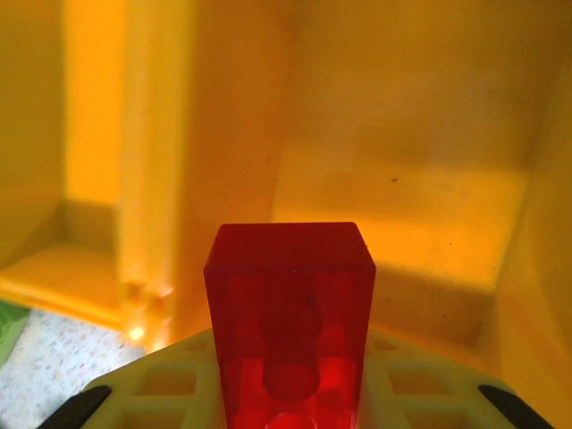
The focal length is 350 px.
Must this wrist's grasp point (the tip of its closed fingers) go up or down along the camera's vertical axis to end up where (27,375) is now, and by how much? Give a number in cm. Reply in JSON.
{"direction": "down", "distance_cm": 7.6}

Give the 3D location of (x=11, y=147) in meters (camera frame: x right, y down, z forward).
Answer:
(-0.129, -0.033, 0.161)

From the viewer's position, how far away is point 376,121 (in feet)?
0.46

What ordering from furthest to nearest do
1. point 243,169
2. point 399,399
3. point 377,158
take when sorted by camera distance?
point 377,158
point 243,169
point 399,399

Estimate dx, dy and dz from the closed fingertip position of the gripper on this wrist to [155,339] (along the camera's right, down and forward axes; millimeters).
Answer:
(-39, 0, 5)

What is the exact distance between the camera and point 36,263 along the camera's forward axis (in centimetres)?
17.5

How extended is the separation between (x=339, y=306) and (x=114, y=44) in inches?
6.66

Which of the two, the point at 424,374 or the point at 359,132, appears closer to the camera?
the point at 424,374

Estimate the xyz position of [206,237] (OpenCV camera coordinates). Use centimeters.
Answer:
(-2.4, 0.6, 10.5)

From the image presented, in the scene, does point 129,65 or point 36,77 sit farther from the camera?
point 36,77

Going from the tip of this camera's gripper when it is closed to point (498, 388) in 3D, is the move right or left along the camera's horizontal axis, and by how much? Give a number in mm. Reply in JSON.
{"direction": "right", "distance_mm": 36}

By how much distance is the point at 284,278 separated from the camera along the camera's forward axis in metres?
0.06

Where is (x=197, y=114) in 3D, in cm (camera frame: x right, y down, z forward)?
(-2.3, -2.6, 8.7)

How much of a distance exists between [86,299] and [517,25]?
20.2 centimetres

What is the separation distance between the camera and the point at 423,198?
141 mm

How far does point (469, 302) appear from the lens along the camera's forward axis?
0.474ft

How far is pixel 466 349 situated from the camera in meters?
0.15

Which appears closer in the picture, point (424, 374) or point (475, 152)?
point (424, 374)

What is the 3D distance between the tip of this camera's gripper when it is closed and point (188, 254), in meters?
0.04

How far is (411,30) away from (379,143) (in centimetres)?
4.2

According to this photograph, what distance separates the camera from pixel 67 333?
22.2 centimetres

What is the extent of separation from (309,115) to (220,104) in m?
0.06

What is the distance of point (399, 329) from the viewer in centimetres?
15.6

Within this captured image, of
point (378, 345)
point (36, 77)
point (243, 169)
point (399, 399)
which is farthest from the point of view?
point (36, 77)

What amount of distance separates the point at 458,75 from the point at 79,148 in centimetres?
18.2

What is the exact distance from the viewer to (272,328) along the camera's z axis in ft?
0.22

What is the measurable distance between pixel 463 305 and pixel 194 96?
13.2cm
